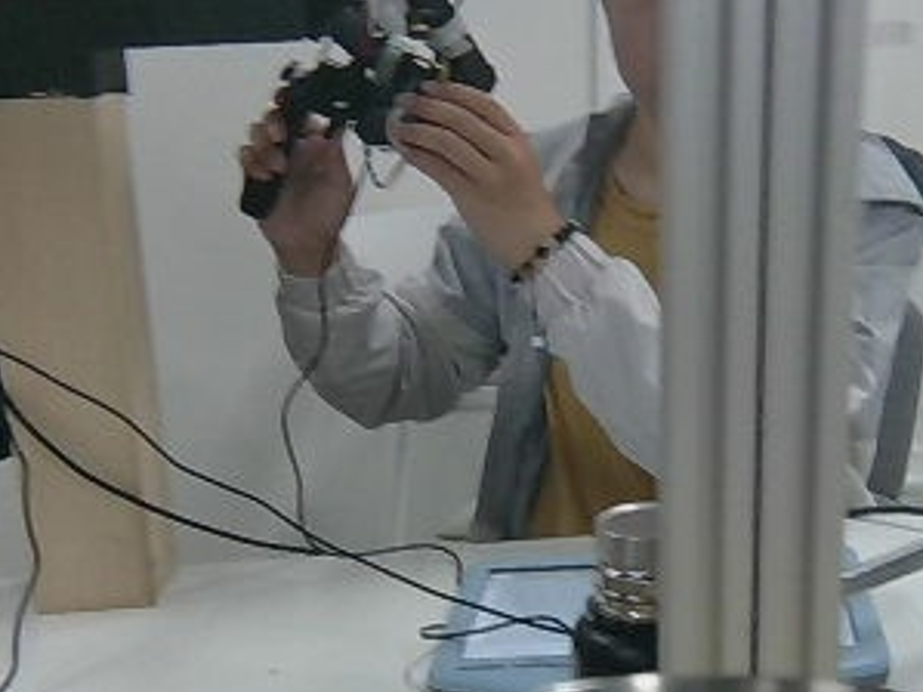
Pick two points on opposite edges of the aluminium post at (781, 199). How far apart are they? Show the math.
Actual span ≈ 6.2 cm
Edges: (669, 199), (860, 200)
Apparent span = sqrt((860 - 669)^2 + (200 - 199)^2) = 191 px
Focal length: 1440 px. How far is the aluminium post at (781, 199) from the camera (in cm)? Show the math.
Depth = focal length * actual span / apparent span = 1440 * 6.2 / 191 = 46.7 cm
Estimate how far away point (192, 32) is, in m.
1.018
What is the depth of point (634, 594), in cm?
58.7
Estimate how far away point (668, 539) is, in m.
0.496
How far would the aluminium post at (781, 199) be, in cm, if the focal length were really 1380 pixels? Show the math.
Depth = focal length * actual span / apparent span = 1380 * 6.2 / 191 = 44.8 cm
